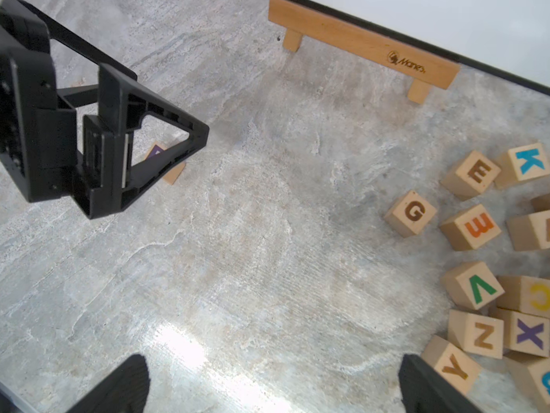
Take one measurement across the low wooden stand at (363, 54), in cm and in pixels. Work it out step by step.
Real span ~ 19.0 cm
Endpoints: (268, 18), (448, 87)
Apparent span = sqrt((448 - 268)**2 + (87 - 18)**2) = 193 px
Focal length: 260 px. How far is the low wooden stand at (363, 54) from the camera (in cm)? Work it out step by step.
Distance from the camera = focal length * real span / apparent span = 260 * 19.0 / 193 = 25.6 cm
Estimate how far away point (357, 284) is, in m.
0.270
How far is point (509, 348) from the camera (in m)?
0.222
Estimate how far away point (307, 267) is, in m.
0.278
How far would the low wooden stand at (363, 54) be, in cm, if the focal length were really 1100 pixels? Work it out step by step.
Distance from the camera = focal length * real span / apparent span = 1100 * 19.0 / 193 = 108.3 cm
